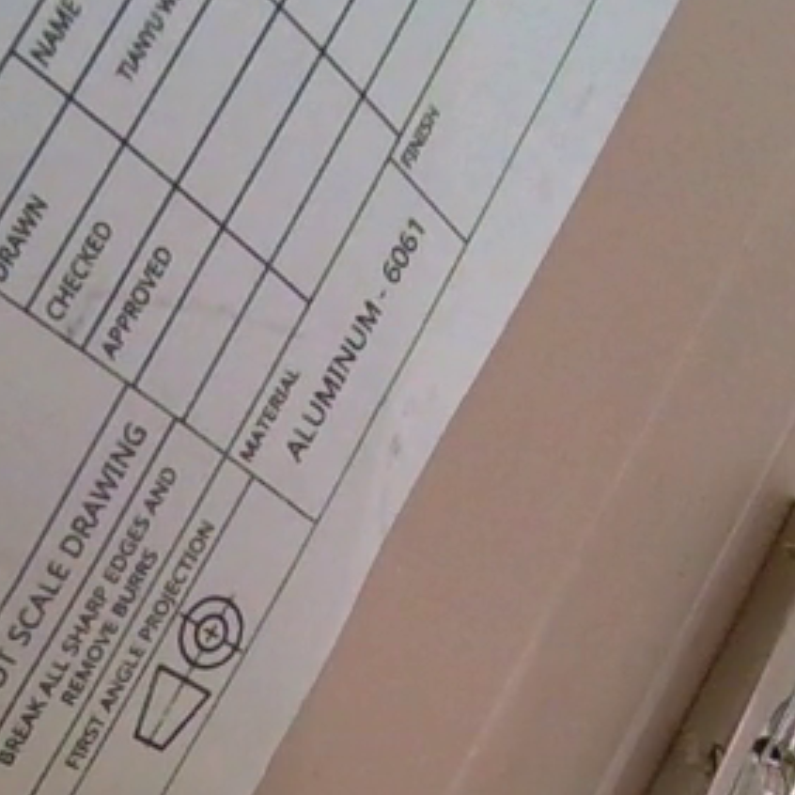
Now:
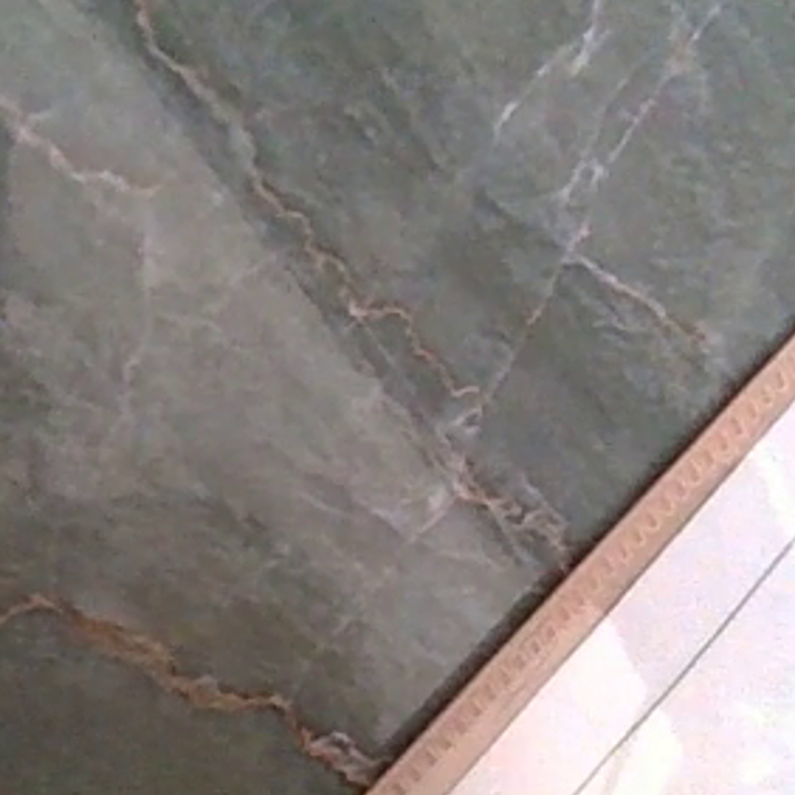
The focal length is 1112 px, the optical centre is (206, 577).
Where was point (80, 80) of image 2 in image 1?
out of view
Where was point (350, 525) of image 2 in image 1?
out of view
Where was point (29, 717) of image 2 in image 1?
out of view
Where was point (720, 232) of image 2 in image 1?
out of view
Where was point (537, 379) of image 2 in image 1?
out of view
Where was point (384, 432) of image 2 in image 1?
out of view
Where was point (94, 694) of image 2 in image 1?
out of view
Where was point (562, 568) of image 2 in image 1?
out of view
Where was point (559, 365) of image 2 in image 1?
out of view
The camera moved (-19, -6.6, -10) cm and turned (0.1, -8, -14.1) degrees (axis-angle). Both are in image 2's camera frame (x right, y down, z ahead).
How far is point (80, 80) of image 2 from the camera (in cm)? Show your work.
Same point in image 1: out of view, so can't triangulate
Depth by eye ≈ 7.7 cm
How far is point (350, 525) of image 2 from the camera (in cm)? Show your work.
Same point in image 1: out of view, so can't triangulate
Depth by eye ≈ 9.4 cm
